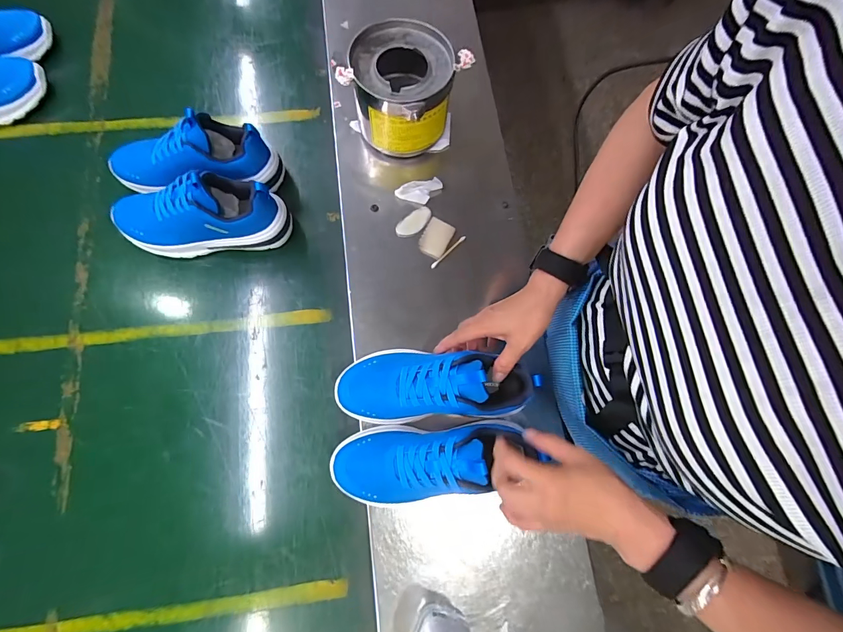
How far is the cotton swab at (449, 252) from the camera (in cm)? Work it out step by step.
Edge pixels: (431, 268), (465, 235)
Actual span across the view ≈ 7.0 cm
Apparent span = √((465 - 431)² + (268 - 235)²) = 47 px
Focal length ≈ 380 px
Distance from the camera = focal length × actual span / apparent span = 380 × 7.0 / 47 = 56.6 cm
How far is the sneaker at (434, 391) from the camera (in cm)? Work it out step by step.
Edge pixels: (334, 386), (532, 386)
Actual span across the view ≈ 23.4 cm
Apparent span = 532 - 334 = 198 px
Distance from the camera = focal length × actual span / apparent span = 380 × 23.4 / 198 = 44.9 cm
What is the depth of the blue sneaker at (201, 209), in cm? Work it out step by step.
Edge pixels: (112, 222), (285, 204)
Actual span across the view ≈ 24.3 cm
Apparent span = √((285 - 112)² + (222 - 204)²) = 174 px
Distance from the camera = focal length × actual span / apparent span = 380 × 24.3 / 174 = 53.1 cm
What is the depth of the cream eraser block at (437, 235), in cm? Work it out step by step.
Edge pixels: (444, 221), (426, 255)
Actual span across the view ≈ 5.7 cm
Apparent span = √((444 - 426)² + (255 - 221)²) = 38 px
Distance from the camera = focal length × actual span / apparent span = 380 × 5.7 / 38 = 57.0 cm
